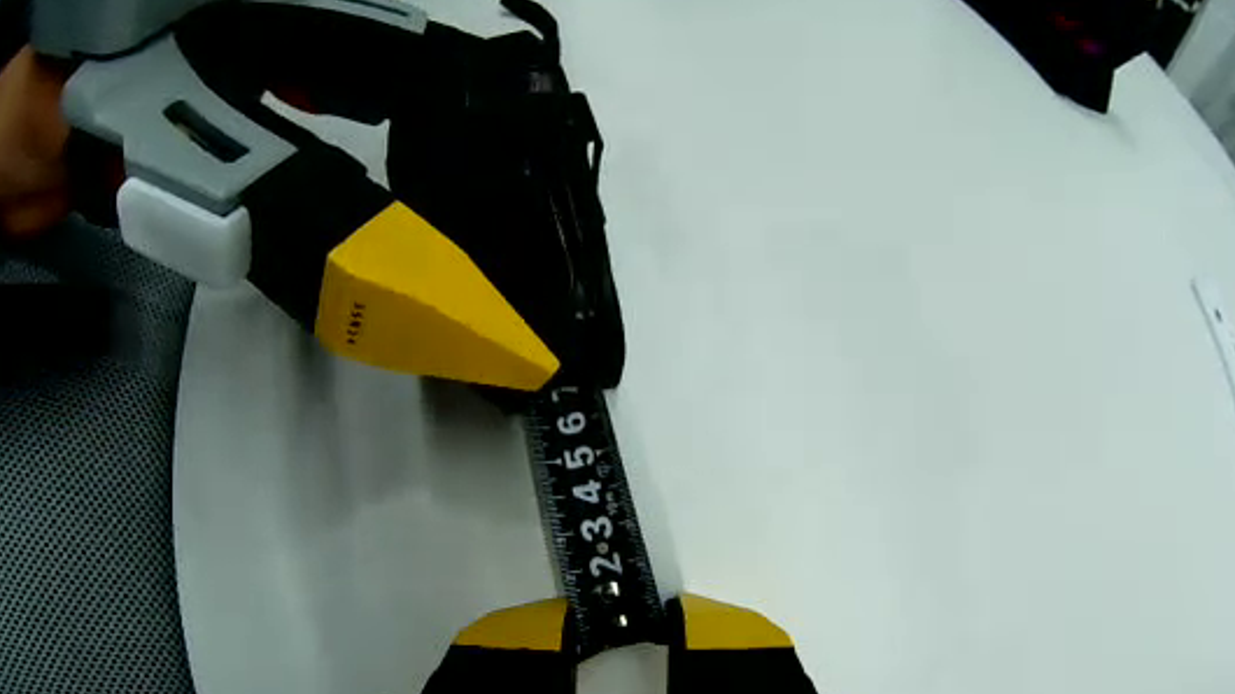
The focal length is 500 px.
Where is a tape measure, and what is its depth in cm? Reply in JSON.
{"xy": [600, 553], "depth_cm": 11.0}
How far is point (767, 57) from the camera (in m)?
0.204
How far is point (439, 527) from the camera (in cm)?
13.6
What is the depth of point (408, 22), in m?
0.124
